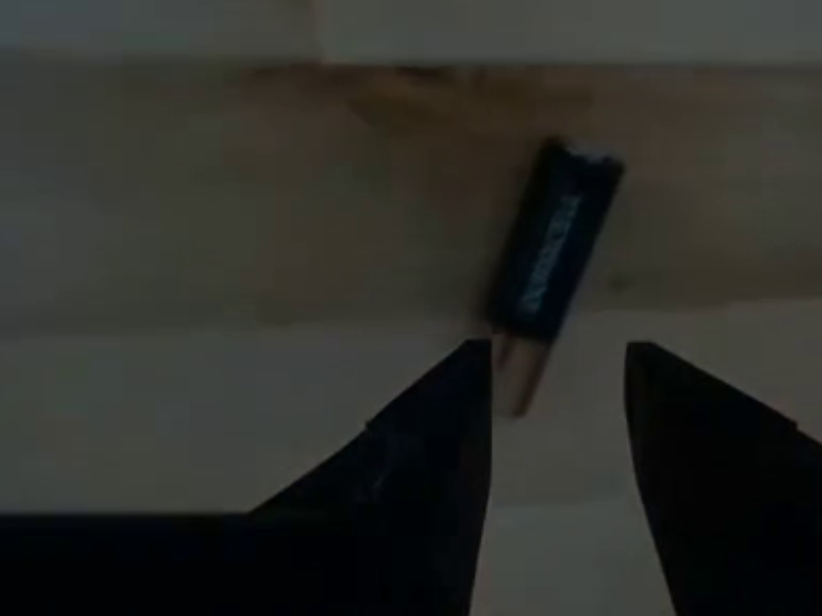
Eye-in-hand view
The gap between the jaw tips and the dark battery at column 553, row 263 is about 17 mm.
